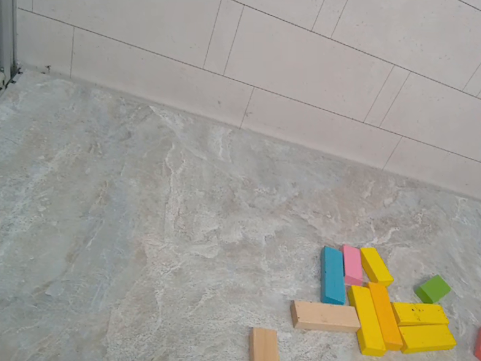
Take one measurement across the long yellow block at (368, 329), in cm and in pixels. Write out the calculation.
Actual span ≈ 8.5 cm
Opposite edges: (358, 287), (375, 355)
Span in pixels = √((375 − 358)² + (355 − 287)²) = 70 px
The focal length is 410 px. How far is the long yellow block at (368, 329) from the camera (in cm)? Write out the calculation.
Distance = focal length × actual span / span in pixels = 410 × 8.5 / 70 = 49.8 cm
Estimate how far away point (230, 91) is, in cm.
72.3
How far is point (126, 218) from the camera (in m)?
0.494
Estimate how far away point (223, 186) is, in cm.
60.2
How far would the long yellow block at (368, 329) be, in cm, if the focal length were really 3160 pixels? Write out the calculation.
Distance = focal length × actual span / span in pixels = 3160 × 8.5 / 70 = 383.7 cm
